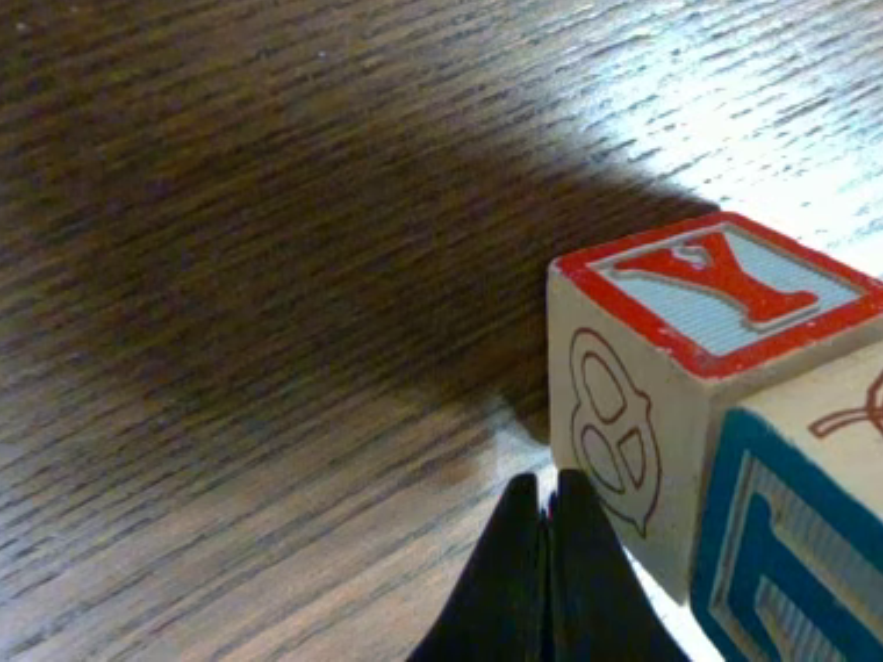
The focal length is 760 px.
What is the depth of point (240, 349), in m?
0.08
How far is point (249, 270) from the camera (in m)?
0.07
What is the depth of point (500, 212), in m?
0.09
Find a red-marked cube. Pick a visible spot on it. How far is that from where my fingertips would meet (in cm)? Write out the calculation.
Where the fingertips would meet: pixel (547, 513), depth ≈ 9.5 cm
Red-marked cube: pixel (700, 310), depth ≈ 8.0 cm
Ahead = object depth - fingertip depth = 8.0 - 9.5 = -1.5 cm
Right of the fingertips ≈ 1.6 cm
Down from the fingertips ≈ -2.7 cm
Total distance = sqrt(ahead^2 + right^2 + down^2) = sqrt((-1.5)^2 + 1.6^2 + (-2.7)^2) = 3.5 cm
